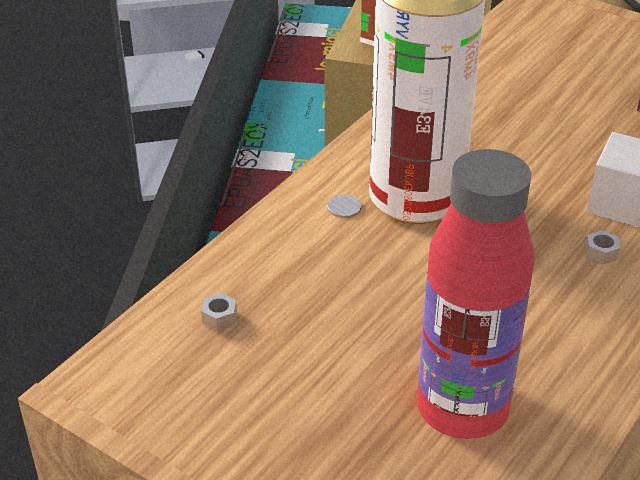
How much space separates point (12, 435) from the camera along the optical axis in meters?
2.045

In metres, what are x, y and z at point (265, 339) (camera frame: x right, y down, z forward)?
(-0.027, 0.048, 0.542)

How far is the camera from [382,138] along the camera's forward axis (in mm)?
582

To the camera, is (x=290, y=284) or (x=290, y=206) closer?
(x=290, y=284)

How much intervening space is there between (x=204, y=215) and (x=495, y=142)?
78.5 cm

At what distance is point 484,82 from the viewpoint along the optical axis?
0.720m

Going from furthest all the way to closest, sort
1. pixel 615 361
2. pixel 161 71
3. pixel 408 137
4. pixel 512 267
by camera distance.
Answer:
pixel 161 71 → pixel 408 137 → pixel 615 361 → pixel 512 267

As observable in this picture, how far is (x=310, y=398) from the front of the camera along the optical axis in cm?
51.3

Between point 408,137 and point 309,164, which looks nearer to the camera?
point 408,137

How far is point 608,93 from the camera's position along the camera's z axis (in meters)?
0.710

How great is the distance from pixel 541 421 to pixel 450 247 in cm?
11.3

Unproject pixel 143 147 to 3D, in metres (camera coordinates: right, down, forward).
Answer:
(-0.430, -0.225, 2.713)

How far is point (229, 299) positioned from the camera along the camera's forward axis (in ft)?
1.809

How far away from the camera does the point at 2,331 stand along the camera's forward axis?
7.384 ft

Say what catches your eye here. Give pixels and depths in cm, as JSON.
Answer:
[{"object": "nut", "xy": [219, 305], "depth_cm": 55.5}, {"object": "bottle", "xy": [476, 297], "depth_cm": 44.0}]

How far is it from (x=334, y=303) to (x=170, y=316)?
82mm

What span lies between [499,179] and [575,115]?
0.945ft

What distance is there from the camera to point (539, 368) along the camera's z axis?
52.7 centimetres
